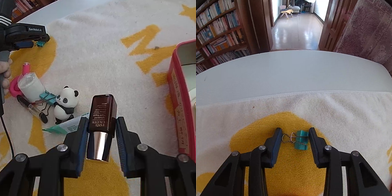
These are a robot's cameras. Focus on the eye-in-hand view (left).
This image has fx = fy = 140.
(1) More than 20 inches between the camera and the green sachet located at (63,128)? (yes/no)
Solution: no
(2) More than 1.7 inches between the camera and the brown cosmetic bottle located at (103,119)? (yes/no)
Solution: yes
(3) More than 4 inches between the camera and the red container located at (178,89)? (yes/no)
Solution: yes
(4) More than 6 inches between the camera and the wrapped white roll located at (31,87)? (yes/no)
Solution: yes
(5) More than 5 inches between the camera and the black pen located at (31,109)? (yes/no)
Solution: yes
